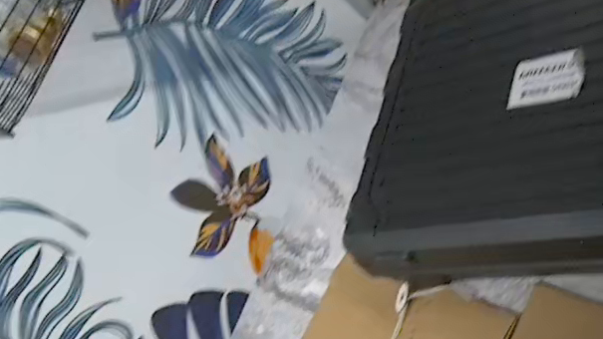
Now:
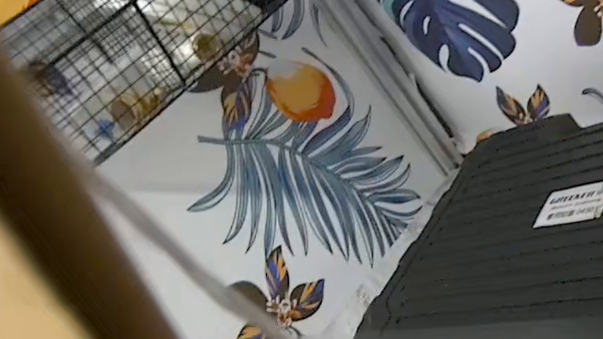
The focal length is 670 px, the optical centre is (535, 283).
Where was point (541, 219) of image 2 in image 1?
[514, 98]
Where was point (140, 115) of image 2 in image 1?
[40, 44]
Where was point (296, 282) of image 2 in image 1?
[240, 167]
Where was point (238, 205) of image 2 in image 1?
[159, 102]
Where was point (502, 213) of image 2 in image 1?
[468, 90]
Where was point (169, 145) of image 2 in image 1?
[65, 51]
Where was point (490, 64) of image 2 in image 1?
out of view
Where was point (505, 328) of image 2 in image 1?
[508, 223]
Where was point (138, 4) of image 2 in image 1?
out of view
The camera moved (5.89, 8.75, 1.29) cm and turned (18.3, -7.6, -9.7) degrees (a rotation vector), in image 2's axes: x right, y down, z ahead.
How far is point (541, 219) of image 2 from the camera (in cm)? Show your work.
In image 1: (514, 98)
Lens distortion: small, but non-square pixels can throw off triangulation
Estimated depth ≈ 53.1 cm
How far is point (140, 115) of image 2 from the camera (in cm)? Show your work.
In image 1: (40, 44)
Lens distortion: small, but non-square pixels can throw off triangulation
Estimated depth ≈ 57.9 cm
